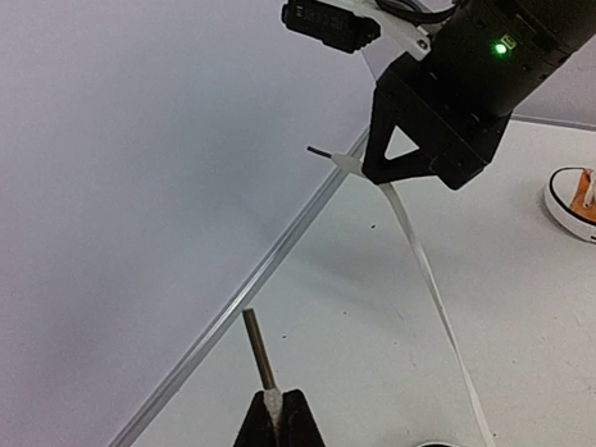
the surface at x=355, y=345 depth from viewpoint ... 533 mm
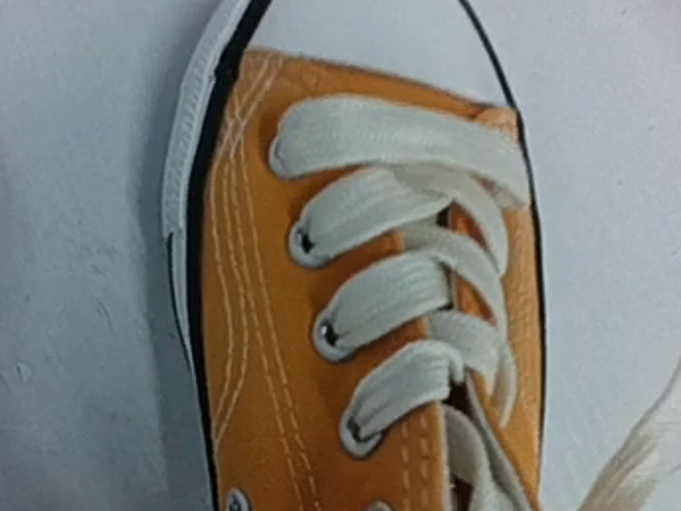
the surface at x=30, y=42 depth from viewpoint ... 155 mm
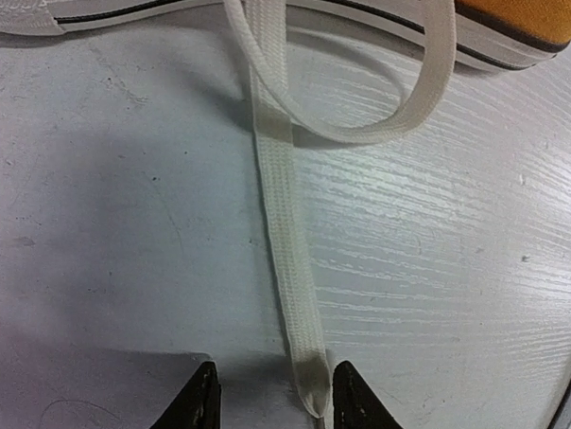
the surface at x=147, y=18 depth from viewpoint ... 86 mm
